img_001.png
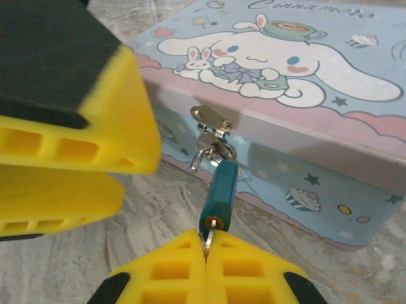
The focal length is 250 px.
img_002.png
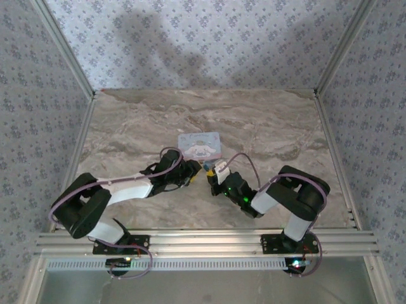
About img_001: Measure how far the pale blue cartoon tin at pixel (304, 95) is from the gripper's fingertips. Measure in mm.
~71 mm

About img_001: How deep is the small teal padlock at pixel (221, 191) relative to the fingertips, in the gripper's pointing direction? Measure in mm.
~14 mm

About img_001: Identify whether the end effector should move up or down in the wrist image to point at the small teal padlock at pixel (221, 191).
up

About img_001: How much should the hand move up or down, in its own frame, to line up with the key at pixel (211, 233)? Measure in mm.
8 mm up

